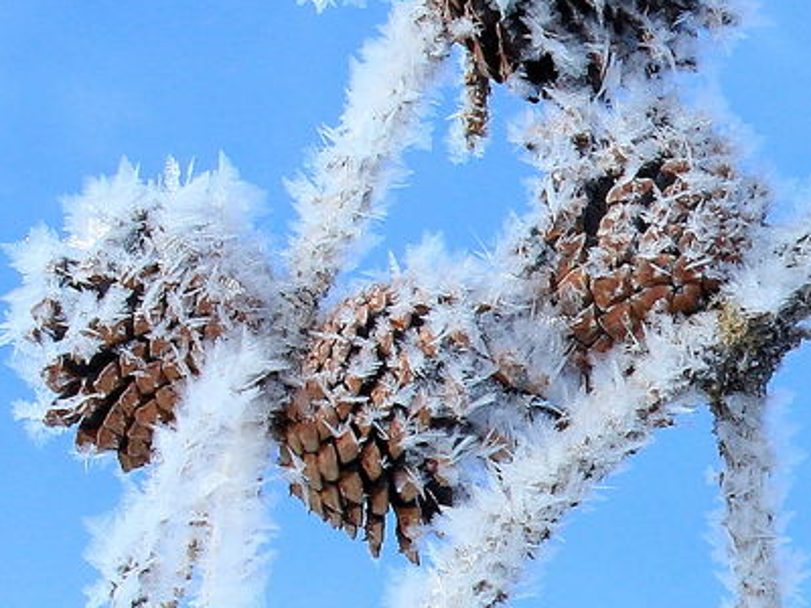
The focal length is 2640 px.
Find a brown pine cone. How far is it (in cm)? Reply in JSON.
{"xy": [132, 305], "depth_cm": 46.0}
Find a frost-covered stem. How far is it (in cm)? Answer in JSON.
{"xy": [361, 144], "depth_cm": 46.6}
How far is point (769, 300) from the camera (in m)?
0.41
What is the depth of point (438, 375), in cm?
43.5
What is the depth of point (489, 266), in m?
0.44
